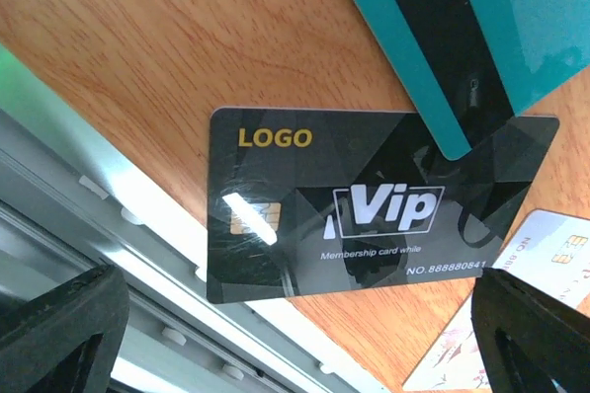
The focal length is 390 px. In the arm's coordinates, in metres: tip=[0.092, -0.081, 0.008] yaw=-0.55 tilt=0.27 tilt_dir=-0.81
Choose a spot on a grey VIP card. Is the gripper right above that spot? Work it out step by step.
Grey VIP card: at (329, 200)
Where the gripper would land: (294, 275)
Error right in the image: about 0.008 m
Error up in the image: about 0.023 m
Image right, in the arm's axes = (cos(yaw), sin(yaw)) = (cos(-0.55), sin(-0.55)) = (0.853, -0.523)
Image up, in the arm's axes = (-sin(yaw), cos(yaw)) = (0.523, 0.853)
Move = error right * image right + error up * image up = 0.008 * (0.853, -0.523) + 0.023 * (0.523, 0.853) = (0.019, 0.015) m
Target = tip + move = (0.092, -0.081) + (0.019, 0.015) = (0.111, -0.066) m
Distance to move = sqrt(0.019^2 + 0.015^2) = 0.024 m
Lined up (within 0.02 m)? 0.024 >= 0.02, so no
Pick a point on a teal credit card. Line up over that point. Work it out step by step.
Teal credit card: at (484, 12)
Where the gripper would land: (294, 275)
Error right in the image: about 0.038 m
Error up in the image: about 0.063 m
Image right, in the arm's axes = (cos(yaw), sin(yaw)) = (cos(-0.55), sin(-0.55)) = (0.853, -0.523)
Image up, in the arm's axes = (-sin(yaw), cos(yaw)) = (0.523, 0.853)
Move = error right * image right + error up * image up = 0.038 * (0.853, -0.523) + 0.063 * (0.523, 0.853) = (0.065, 0.034) m
Target = tip + move = (0.092, -0.081) + (0.065, 0.034) = (0.157, -0.047) m
Distance to move = sqrt(0.065^2 + 0.034^2) = 0.073 m
Lined up to begin with (within 0.02 m)? 0.073 >= 0.02, so no
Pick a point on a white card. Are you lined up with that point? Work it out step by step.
White card: at (561, 254)
Where the gripper would land: (294, 275)
Error right in the image: about 0.087 m
Error up in the image: about -0.012 m, ignoring height (the point only appears above the landing spot because of the viewpoint)
Image right, in the arm's axes = (cos(yaw), sin(yaw)) = (cos(-0.55), sin(-0.55)) = (0.853, -0.523)
Image up, in the arm's axes = (-sin(yaw), cos(yaw)) = (0.523, 0.853)
Move = error right * image right + error up * image up = 0.087 * (0.853, -0.523) + (-0.012) * (0.523, 0.853) = (0.068, -0.056) m
Target = tip + move = (0.092, -0.081) + (0.068, -0.056) = (0.160, -0.137) m
Distance to move = sqrt(0.068^2 + (-0.056)^2) = 0.088 m
Lined up (within 0.02 m)? 0.088 >= 0.02, so no
